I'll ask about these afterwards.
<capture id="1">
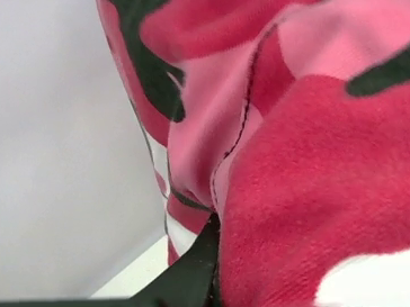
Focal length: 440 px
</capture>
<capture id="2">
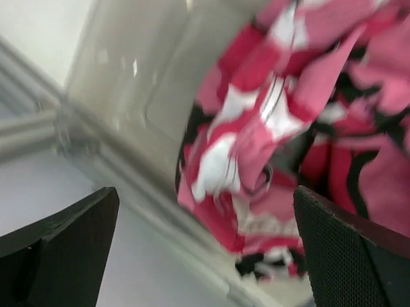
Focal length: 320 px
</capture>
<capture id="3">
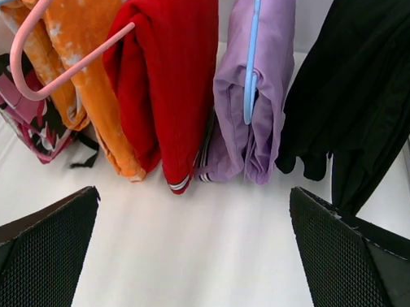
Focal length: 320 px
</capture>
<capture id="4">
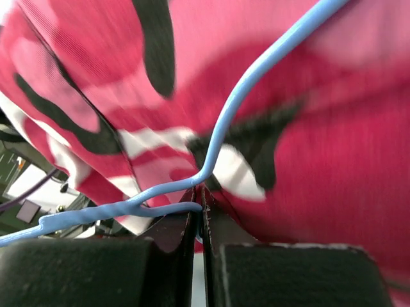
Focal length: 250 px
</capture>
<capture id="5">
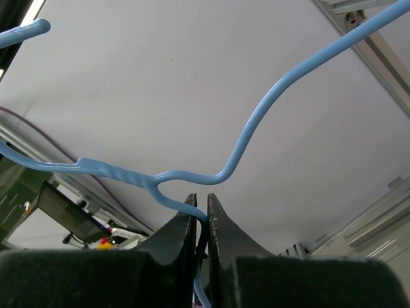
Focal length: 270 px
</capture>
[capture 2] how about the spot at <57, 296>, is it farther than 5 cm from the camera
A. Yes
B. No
A
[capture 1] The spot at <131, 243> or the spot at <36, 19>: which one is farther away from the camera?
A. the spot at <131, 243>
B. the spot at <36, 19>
A
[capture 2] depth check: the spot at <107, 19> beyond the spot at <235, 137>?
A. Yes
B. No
A
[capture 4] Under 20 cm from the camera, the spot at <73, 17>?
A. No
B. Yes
B
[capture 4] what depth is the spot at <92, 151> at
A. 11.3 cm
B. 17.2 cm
B
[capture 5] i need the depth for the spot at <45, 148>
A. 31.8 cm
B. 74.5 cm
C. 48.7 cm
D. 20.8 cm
B
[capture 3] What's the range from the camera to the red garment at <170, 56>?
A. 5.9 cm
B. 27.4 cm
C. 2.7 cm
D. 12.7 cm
B
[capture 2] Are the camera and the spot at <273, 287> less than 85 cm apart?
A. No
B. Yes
B
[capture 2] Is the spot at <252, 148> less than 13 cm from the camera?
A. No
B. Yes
A
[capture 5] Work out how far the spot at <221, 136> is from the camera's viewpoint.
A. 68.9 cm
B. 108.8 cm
A
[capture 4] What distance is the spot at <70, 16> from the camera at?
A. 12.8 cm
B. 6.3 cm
A
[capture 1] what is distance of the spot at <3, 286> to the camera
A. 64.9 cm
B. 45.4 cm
A
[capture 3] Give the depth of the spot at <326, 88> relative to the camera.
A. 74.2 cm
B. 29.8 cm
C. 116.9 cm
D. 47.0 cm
B
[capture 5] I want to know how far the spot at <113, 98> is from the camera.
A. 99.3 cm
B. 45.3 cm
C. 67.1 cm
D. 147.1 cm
C
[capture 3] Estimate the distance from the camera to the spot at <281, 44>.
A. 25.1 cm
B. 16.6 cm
A
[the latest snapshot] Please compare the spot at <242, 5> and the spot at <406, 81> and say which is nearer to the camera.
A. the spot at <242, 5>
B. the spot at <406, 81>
B
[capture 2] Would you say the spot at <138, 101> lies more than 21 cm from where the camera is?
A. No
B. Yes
B
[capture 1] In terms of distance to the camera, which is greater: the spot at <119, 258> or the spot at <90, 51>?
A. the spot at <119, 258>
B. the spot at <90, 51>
A
